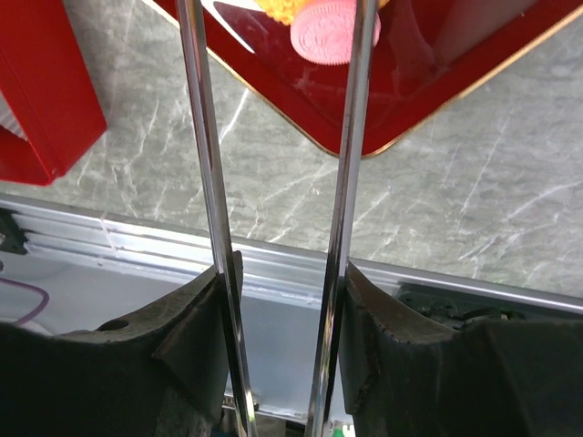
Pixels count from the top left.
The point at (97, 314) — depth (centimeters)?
The depth is 50.7 cm.
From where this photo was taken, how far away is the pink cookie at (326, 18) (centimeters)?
Approximately 16.9 cm.
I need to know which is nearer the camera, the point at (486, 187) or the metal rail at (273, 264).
I'd say the point at (486, 187).
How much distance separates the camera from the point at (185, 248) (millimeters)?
Estimated at 366 mm.
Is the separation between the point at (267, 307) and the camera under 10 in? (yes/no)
no
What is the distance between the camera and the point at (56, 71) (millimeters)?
Roughly 212 mm from the viewpoint.
